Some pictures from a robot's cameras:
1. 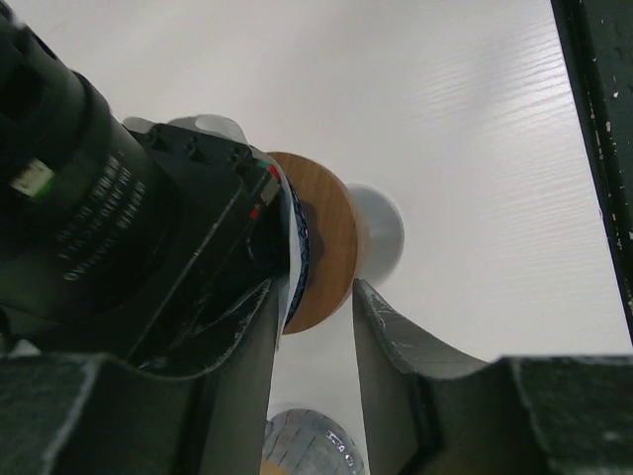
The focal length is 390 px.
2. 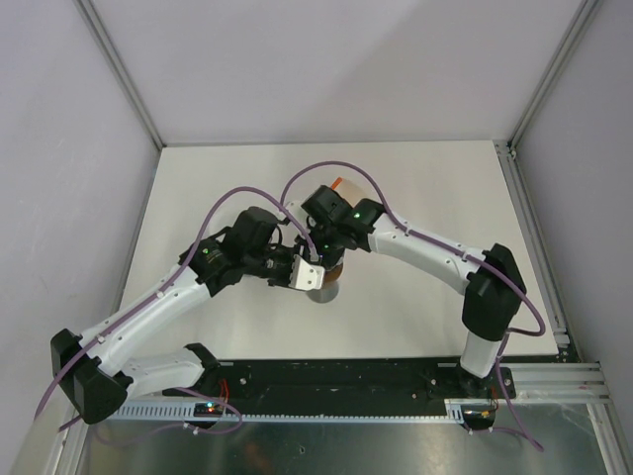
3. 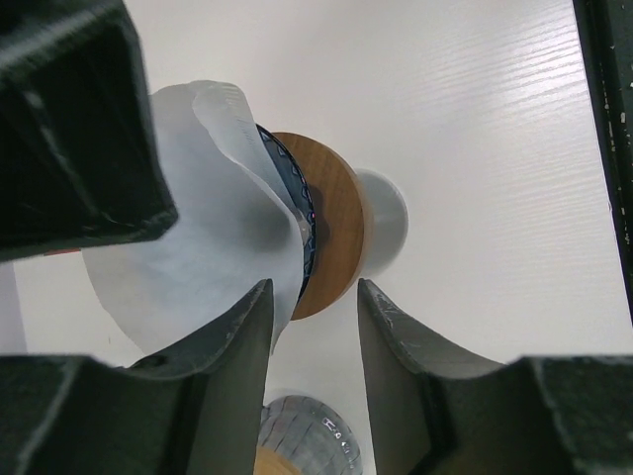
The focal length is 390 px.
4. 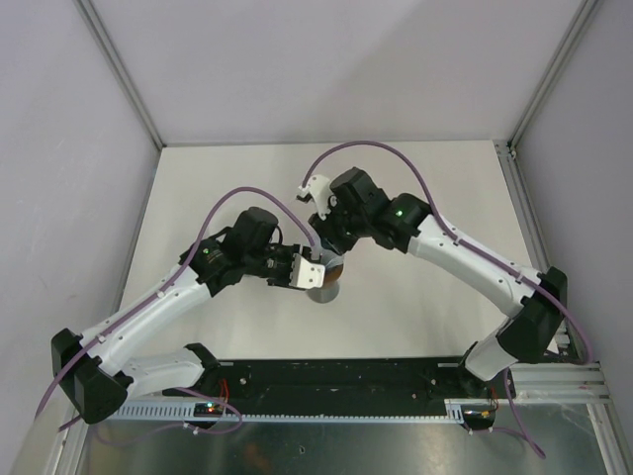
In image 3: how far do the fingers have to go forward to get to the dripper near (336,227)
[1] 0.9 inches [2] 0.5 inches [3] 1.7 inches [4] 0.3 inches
[3]
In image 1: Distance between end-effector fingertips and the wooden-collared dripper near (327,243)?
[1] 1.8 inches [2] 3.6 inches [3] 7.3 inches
[1]
